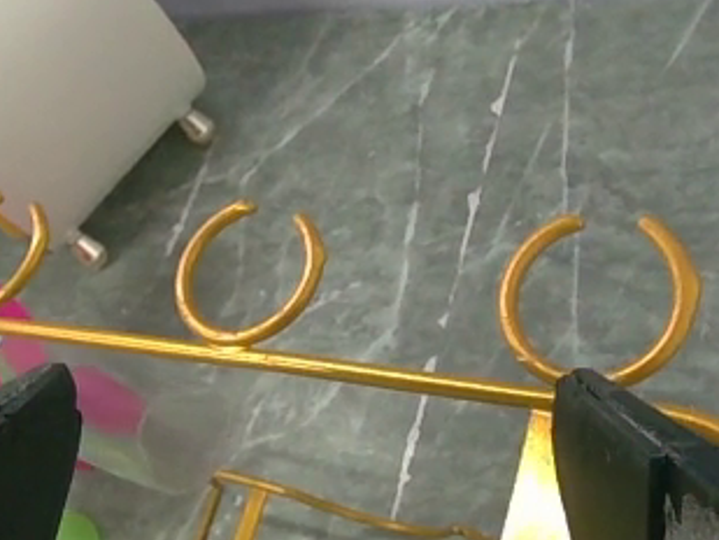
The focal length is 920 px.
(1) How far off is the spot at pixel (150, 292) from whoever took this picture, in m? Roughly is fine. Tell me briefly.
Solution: 0.66 m, roughly.
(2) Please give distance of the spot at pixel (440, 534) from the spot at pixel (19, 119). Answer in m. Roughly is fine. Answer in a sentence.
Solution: I get 0.35 m.
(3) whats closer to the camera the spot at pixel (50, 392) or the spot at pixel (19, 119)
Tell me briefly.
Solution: the spot at pixel (50, 392)
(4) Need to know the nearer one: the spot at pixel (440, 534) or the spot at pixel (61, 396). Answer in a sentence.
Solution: The spot at pixel (61, 396) sits closer.
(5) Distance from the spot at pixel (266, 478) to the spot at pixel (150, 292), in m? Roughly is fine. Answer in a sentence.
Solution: I'd say 0.18 m.
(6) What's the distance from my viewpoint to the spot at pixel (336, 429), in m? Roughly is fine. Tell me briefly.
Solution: Looks like 0.55 m.
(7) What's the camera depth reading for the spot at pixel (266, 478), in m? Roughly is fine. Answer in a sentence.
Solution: That's 0.55 m.
